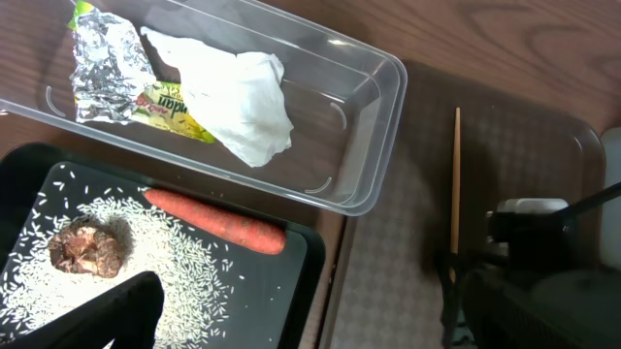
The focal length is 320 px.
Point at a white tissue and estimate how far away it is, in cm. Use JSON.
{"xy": [231, 93], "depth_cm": 29.1}
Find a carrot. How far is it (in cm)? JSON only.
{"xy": [238, 228], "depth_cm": 28.3}
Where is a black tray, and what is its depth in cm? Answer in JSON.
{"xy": [264, 325], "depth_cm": 30.1}
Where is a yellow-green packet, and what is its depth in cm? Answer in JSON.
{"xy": [160, 111], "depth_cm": 29.0}
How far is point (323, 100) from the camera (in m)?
0.338
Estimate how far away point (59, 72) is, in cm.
29.6
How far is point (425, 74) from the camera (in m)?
0.361
